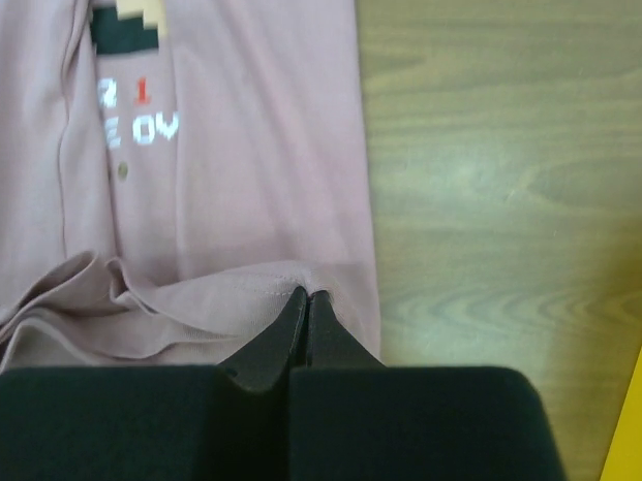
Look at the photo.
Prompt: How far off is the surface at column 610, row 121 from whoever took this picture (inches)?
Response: 8.5 in

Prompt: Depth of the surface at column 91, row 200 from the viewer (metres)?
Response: 0.221 m

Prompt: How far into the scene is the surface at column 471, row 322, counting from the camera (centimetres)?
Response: 22.2 cm

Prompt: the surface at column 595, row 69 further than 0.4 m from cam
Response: No

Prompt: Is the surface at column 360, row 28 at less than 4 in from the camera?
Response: No

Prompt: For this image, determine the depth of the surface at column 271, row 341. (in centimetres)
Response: 9.5 cm

